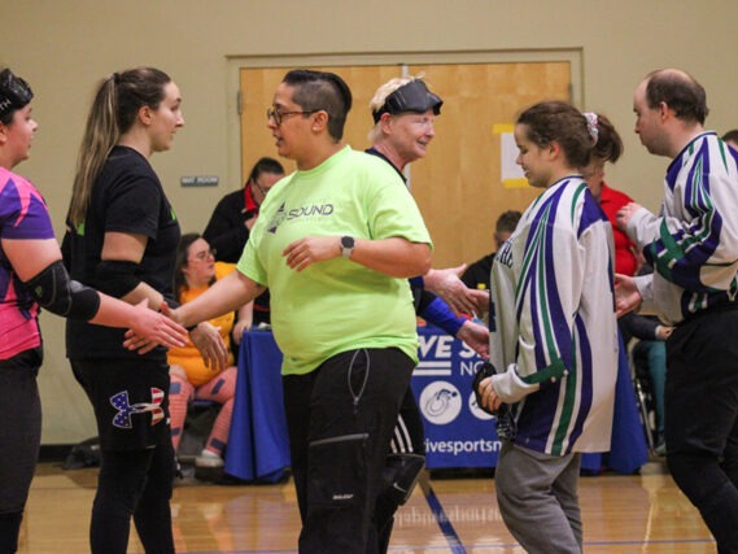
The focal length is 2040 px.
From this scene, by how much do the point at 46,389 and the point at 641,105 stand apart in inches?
318

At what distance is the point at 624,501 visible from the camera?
10.6m

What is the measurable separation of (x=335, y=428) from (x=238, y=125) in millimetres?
9083

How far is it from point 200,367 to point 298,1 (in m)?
2.95

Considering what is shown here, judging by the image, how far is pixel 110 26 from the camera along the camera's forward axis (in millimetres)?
14063

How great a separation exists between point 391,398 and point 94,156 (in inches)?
53.2

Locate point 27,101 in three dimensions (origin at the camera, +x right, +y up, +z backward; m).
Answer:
(-0.93, 0.48, -5.56)

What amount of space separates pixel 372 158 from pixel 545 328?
69 centimetres

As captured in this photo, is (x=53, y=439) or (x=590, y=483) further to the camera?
(x=53, y=439)

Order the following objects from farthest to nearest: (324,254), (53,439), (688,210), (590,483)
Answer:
1. (53,439)
2. (590,483)
3. (688,210)
4. (324,254)

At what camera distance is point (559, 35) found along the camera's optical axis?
14139 millimetres

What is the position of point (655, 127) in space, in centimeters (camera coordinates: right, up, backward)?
(95, 49, -677)

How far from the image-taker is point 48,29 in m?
14.1

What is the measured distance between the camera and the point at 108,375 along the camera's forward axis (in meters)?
6.06

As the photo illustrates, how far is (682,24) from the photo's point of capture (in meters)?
14.1

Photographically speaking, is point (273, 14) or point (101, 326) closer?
point (101, 326)

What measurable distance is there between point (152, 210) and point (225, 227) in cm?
718

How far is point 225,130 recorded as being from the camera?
14.1m

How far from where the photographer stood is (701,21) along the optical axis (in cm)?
1410

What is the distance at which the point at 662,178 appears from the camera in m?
14.1

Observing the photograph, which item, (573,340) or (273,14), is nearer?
(573,340)

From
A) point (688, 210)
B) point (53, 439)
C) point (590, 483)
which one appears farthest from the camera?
point (53, 439)

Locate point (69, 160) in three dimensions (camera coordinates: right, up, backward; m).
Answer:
(-2.09, 0.81, -14.21)
